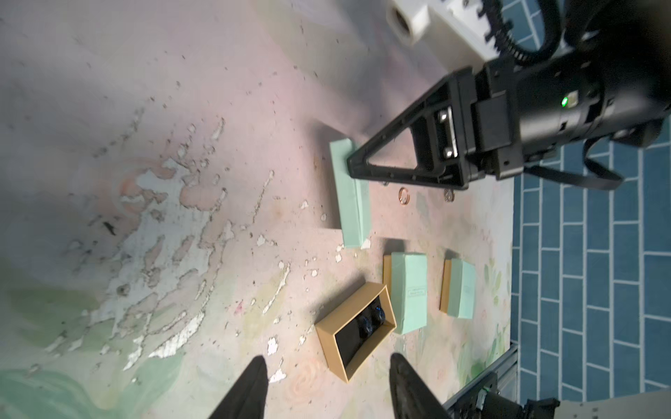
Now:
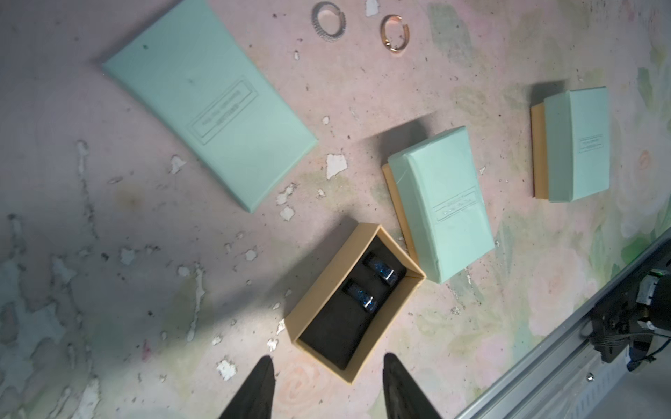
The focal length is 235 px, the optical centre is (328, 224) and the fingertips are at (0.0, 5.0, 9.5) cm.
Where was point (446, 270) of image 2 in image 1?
[405, 327]
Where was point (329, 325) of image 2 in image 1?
[344, 336]
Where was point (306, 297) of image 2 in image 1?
[332, 314]
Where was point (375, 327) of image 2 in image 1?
[364, 350]
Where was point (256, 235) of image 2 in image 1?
[321, 263]
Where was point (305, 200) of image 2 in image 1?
[348, 255]
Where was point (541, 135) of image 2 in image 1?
[447, 276]
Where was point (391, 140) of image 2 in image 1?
[390, 244]
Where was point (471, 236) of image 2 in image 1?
[419, 312]
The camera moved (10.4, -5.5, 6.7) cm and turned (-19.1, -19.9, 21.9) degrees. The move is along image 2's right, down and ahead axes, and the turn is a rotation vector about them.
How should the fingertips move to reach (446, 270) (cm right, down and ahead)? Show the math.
Same point in image 1: (405, 327)
Lens distortion: small
Corrected for the turn = (405, 327) rotated by (19.1, 19.9, -21.9) degrees = (526, 199)
Shift in x = 526 - 446 = 80 px
Pixels from centre = 526 - 328 = 198 px
Depth = (focal length · move right - pixels from centre · move ahead) / shift = (235 · 10.4 - 198 · 6.7) / 80 = (2444 - 1326.6) / 80 = 1117.4 / 80 = 14.0 cm
Right of the camera ≈ 7.1 cm
Down from the camera ≈ 2.5 cm
Offset = (right, down, depth) - fingertips = (7.1, 2.5, 14.0) - (0.0, 5.0, 9.5) = (7.1, -2.5, 4.5) cm
Between the fingers? no
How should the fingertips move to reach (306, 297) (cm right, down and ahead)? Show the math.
Same point in image 1: (332, 314)
Lens distortion: small
Corrected for the turn = (332, 314) rotated by (19.1, 19.9, -21.9) degrees = (433, 213)
Shift in x = 433 - 306 = 127 px
Pixels from centre = 433 - 328 = 105 px
Depth = (focal length · move right - pixels from centre · move ahead) / shift = (235 · 10.4 - 105 · 6.7) / 127 = (2444 - 703.5) / 127 = 1740.5 / 127 = 13.7 cm
Right of the camera ≈ -1.2 cm
Down from the camera ≈ 4.0 cm
Offset = (right, down, depth) - fingertips = (-1.2, 4.0, 13.7) - (0.0, 5.0, 9.5) = (-1.2, -1.0, 4.2) cm
Between the fingers? no
